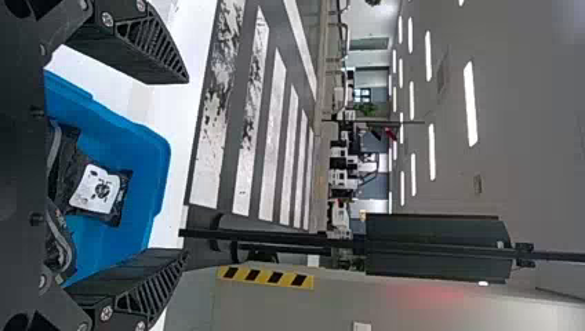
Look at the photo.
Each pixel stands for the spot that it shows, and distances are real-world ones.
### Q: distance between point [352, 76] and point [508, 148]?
~303.4 in

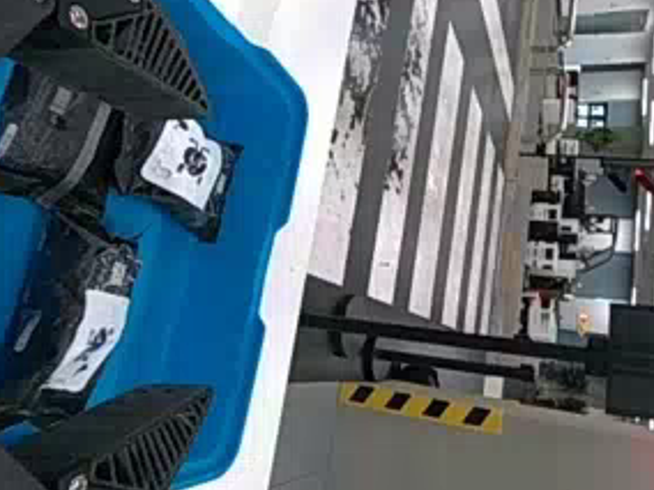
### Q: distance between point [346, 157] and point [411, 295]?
~53.0 in

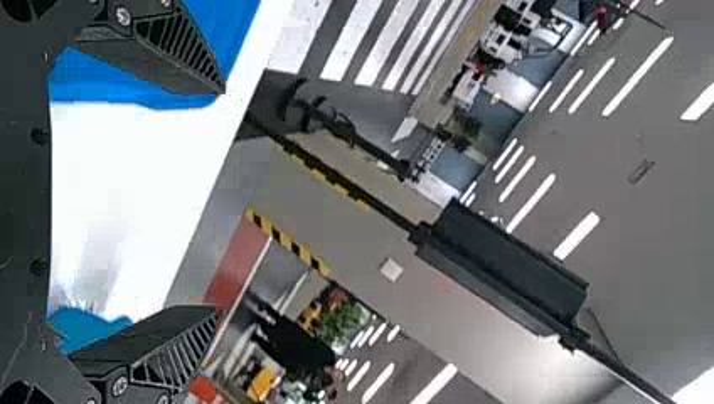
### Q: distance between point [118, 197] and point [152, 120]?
~4.2 in

